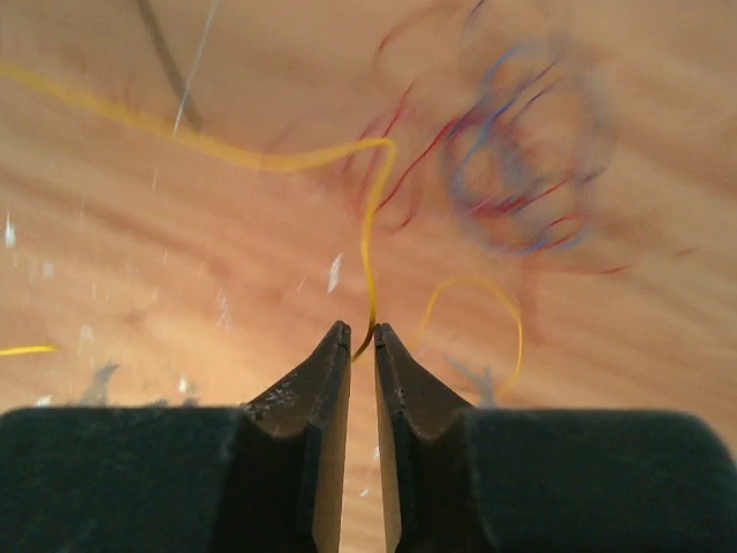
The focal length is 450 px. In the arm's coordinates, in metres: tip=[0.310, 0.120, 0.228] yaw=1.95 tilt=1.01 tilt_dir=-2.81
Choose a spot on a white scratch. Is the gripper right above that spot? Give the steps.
White scratch: at (334, 277)
Where the gripper would land: (337, 336)
Gap right in the image ≈ -0.002 m
Gap up in the image ≈ 0.048 m
Image right, in the arm's axes = (cos(yaw), sin(yaw)) = (cos(1.95), sin(1.95)) = (-0.370, 0.929)
Image up, in the arm's axes = (-sin(yaw), cos(yaw)) = (-0.929, -0.370)
Move = gap right * image right + gap up * image up = -0.002 * (-0.370, 0.929) + 0.048 * (-0.929, -0.370) = (-0.044, -0.020) m
Goal = tip + move = (0.310, 0.120) + (-0.044, -0.020) = (0.266, 0.100) m
Distance to move = sqrt((-0.044)^2 + (-0.020)^2) = 0.048 m
Lined up (within 0.02 m)? 0.048 >= 0.02, so no
